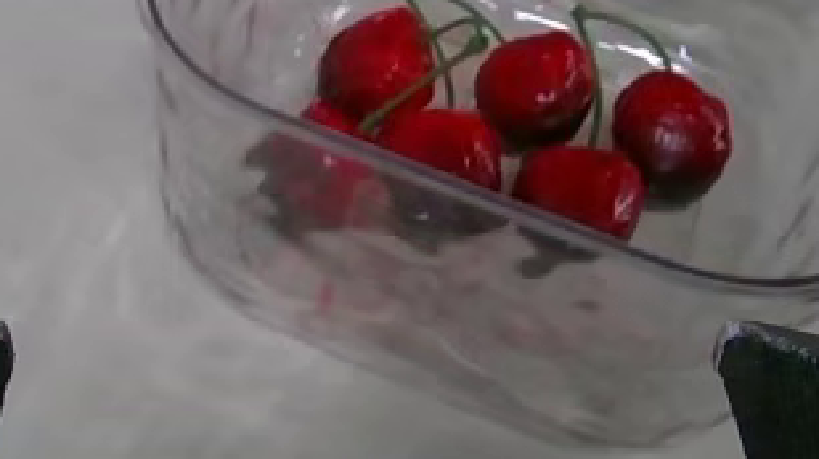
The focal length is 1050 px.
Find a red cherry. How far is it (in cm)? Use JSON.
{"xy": [536, 86], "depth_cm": 25.4}
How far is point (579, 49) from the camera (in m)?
0.259
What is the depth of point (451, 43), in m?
0.292
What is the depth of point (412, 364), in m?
0.231
